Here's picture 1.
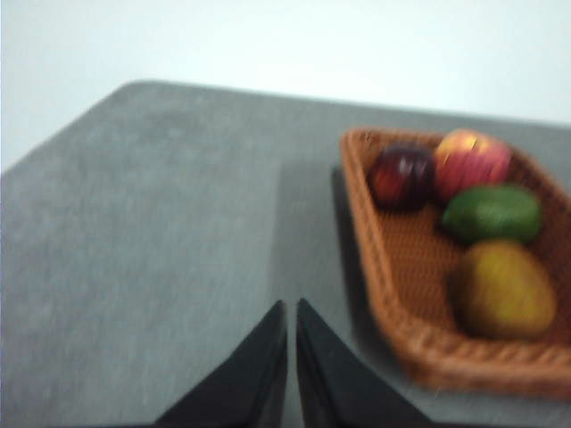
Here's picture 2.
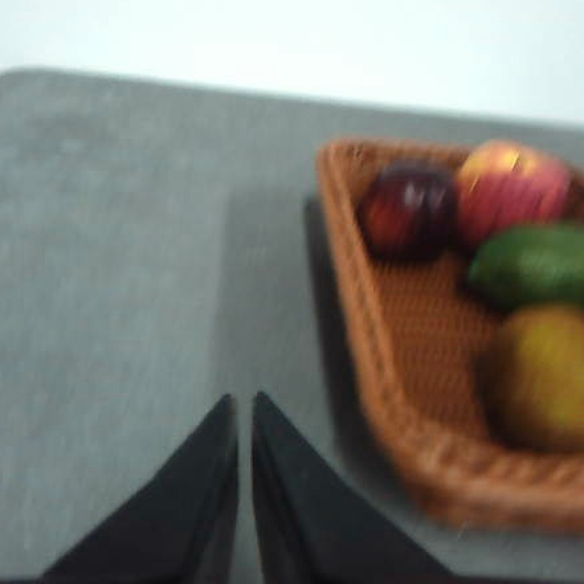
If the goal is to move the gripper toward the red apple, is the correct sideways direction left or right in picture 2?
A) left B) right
B
